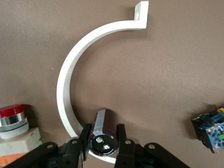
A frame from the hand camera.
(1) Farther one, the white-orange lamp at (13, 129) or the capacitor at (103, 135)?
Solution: The white-orange lamp.
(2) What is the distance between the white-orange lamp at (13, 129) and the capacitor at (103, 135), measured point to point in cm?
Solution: 9.9 centimeters.
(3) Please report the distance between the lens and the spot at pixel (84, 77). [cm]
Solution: 15.9 centimeters.
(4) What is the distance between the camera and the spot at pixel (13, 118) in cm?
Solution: 14.1 centimeters.
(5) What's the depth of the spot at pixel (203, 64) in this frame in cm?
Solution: 16.3 centimeters.
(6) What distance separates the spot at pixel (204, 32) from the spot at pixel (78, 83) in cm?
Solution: 15.9 centimeters.
